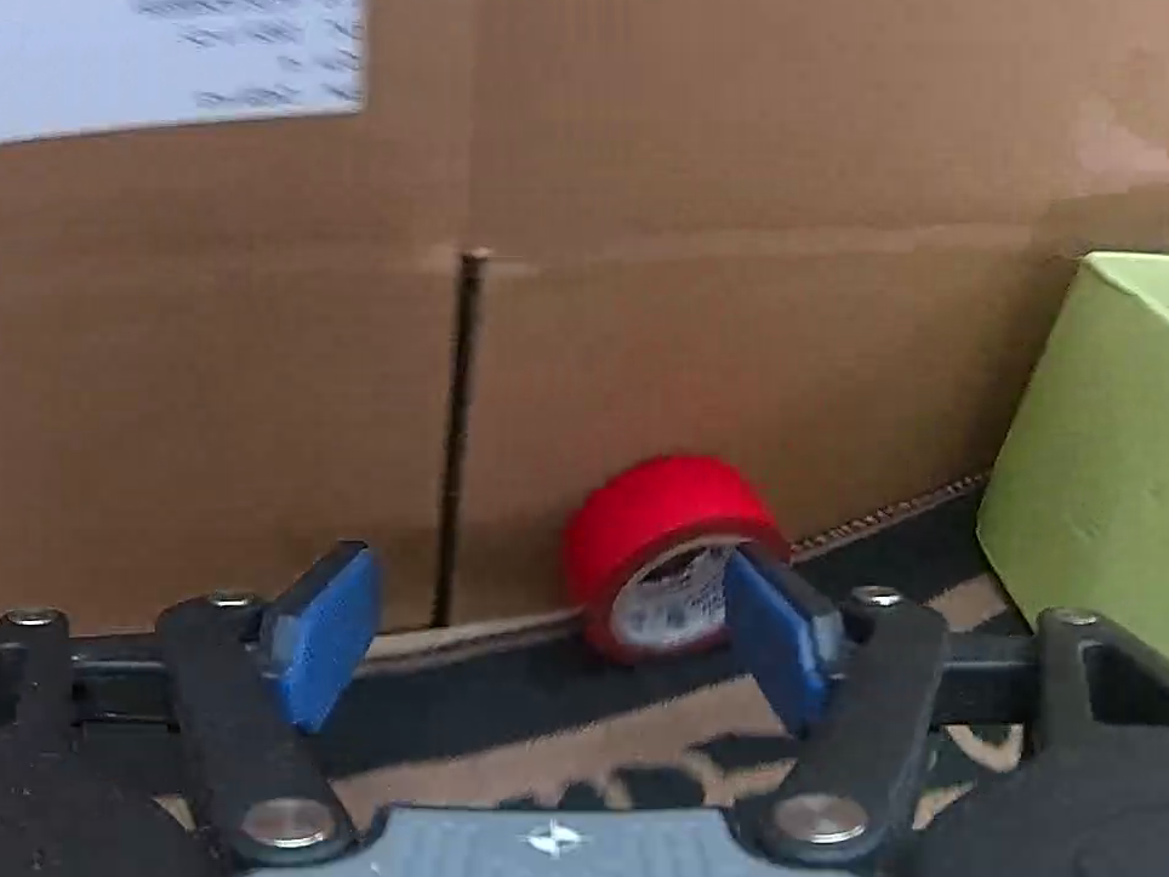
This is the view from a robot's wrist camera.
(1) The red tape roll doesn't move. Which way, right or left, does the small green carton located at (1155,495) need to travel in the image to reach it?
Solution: Left.
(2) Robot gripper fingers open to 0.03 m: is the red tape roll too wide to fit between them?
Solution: Yes.
